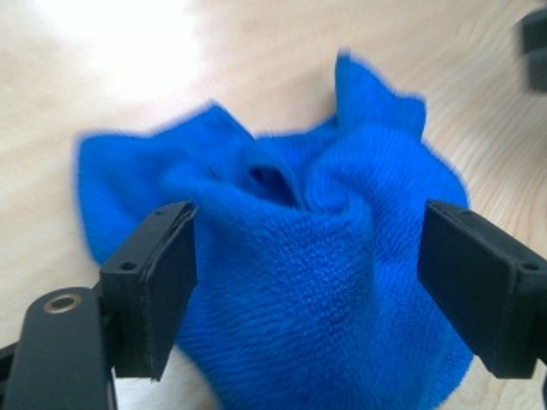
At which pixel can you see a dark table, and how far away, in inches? No dark table visible
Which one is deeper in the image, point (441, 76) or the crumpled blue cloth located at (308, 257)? point (441, 76)
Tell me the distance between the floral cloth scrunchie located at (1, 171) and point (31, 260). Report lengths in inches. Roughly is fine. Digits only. No floral cloth scrunchie in this image
